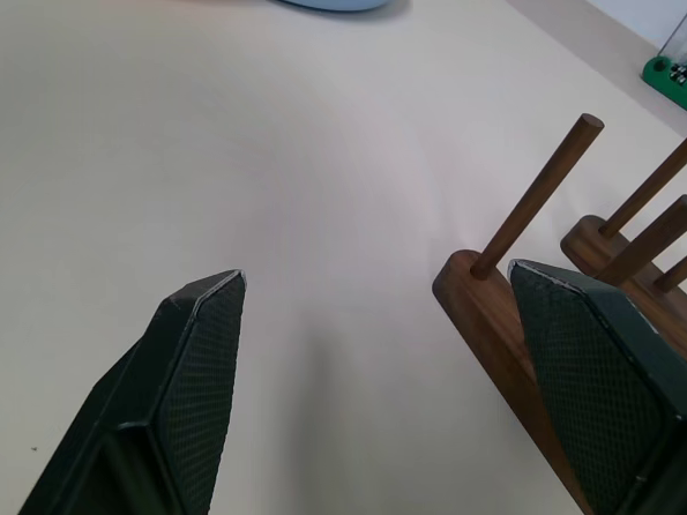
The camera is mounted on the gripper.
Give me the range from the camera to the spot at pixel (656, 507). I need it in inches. 2.4 in
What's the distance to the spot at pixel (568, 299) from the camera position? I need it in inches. 3.1 in
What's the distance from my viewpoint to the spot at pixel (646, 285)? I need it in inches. 8.8 in
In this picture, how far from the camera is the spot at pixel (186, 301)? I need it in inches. 3.0 in
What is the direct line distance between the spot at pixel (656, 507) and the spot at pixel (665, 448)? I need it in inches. 0.4 in
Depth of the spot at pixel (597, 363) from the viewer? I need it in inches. 2.8 in
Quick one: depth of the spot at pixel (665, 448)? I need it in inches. 2.3 in
